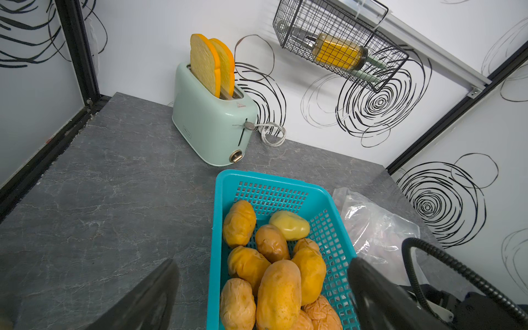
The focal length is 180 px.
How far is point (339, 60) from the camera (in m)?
0.387
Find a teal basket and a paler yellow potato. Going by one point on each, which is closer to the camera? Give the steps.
Teal basket: pixel (272, 193), depth: about 40.8 cm
Paler yellow potato: pixel (279, 290), depth: about 24.9 cm
Compare the depths: 24.9 < 40.8
Closer to the camera: paler yellow potato
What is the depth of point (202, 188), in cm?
43.4
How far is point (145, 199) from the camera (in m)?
0.367
